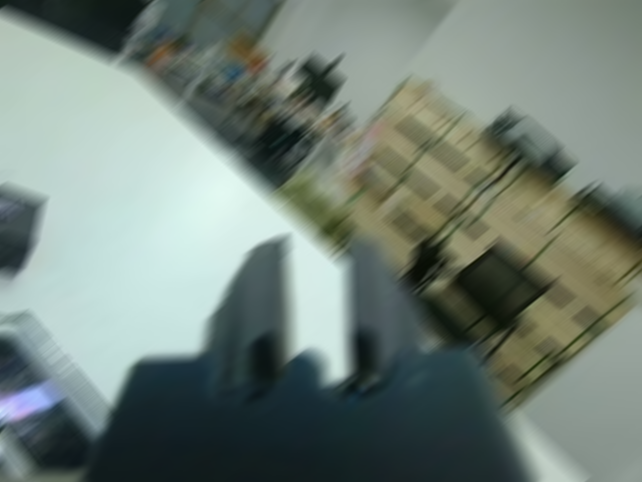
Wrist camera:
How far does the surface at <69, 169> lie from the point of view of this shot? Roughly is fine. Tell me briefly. Roughly 0.4m.
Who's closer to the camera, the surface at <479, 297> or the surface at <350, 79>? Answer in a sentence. The surface at <479, 297> is closer.
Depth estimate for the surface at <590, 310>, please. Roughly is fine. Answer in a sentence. That's 2.4m.
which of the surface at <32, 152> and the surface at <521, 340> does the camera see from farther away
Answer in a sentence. The surface at <521, 340> is the more distant one.
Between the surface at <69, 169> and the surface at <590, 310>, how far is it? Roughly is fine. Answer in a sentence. It's about 2.8m.
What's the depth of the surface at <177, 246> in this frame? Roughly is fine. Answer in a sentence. It's about 0.4m away.
